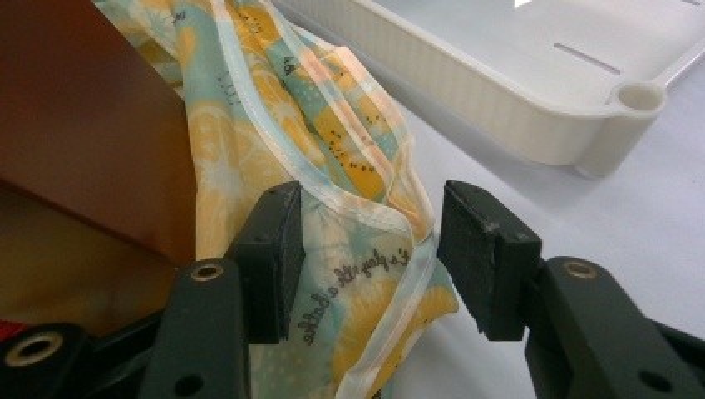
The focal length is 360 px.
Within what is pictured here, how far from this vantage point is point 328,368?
101 millimetres

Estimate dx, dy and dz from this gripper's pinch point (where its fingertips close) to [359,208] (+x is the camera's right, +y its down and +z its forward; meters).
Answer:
(-0.006, -0.006, 0.005)

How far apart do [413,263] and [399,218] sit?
0.021m

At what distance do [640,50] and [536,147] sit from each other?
0.281ft

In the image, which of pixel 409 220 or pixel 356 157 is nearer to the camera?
pixel 409 220

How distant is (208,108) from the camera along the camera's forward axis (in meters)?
0.106

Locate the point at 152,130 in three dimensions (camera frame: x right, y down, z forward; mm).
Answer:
(-53, -19, 96)

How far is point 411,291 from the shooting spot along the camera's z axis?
104 millimetres

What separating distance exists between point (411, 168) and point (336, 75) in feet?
0.226

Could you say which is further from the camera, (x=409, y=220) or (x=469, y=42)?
(x=469, y=42)

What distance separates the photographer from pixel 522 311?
75 millimetres

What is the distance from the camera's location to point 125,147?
84mm

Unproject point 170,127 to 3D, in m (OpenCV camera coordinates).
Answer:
(-0.053, -0.021, 0.105)

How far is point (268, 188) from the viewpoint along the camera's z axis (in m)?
0.096

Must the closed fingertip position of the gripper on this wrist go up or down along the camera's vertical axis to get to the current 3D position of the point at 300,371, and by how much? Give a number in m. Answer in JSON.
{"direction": "down", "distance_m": 0.039}

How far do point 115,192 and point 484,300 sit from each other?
0.083 m

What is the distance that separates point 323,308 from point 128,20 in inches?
7.30

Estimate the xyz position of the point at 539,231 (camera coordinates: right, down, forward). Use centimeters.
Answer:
(7.6, 1.3, 14.5)

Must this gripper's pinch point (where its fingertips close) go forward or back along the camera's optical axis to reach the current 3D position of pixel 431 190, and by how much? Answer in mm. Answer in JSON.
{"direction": "forward", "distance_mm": 52}

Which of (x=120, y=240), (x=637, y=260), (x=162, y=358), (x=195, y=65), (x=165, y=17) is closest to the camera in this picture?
(x=162, y=358)

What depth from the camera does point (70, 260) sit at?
0.074 m

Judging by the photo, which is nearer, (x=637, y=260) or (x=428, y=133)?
(x=637, y=260)

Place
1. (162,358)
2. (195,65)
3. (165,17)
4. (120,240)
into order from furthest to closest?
(165,17) > (195,65) > (120,240) > (162,358)

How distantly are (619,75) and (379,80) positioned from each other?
0.386ft

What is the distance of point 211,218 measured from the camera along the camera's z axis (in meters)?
0.084

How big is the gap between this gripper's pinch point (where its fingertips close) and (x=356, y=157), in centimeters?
5.3

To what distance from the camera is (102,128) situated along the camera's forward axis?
3.09 inches
